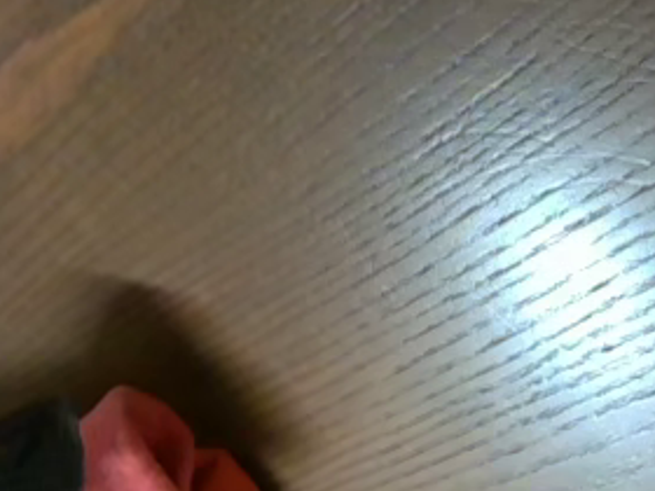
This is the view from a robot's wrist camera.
Operator: Point (120, 475) vs point (443, 10), which is nearer the lens? Tell me briefly.
Robot: From the camera's viewpoint, the closer of point (120, 475) and point (443, 10) is point (443, 10).
Operator: Is point (237, 457) at less than 10cm from the camera? Reply YES or NO.
Robot: NO
Operator: Give me the depth of point (649, 480). (Unit: cm) Round it. Tell me briefly.
Robot: Seen from the camera, point (649, 480) lies at a depth of 19cm.
